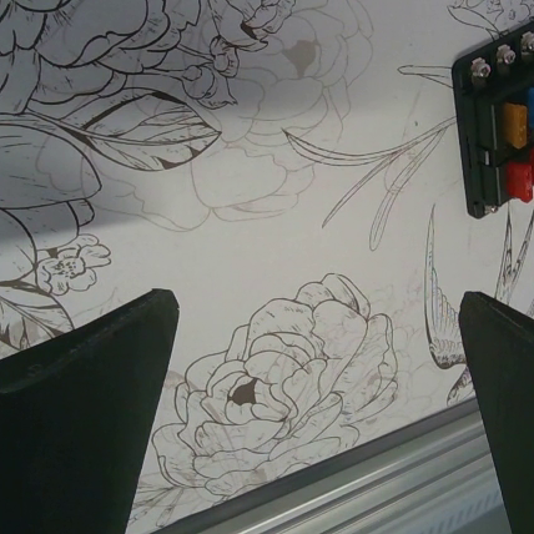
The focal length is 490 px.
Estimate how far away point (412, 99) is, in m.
0.210
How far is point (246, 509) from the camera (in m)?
0.276
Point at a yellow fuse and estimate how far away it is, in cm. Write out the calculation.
Location: (514, 114)
Edge pixels: (514, 104), (514, 146)
Apparent size = 146 - 104 = 42 px
Real size ~ 1.8 cm
Distance from the camera = focal length * real size / apparent size = 490 * 1.8 / 42 = 21.0 cm
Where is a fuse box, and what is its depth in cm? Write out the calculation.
Location: (509, 82)
Edge pixels: (510, 31), (510, 199)
Apparent size = 199 - 31 = 168 px
Real size ~ 7.7 cm
Distance from the camera = focal length * real size / apparent size = 490 * 7.7 / 168 = 22.5 cm
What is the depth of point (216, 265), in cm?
19.6
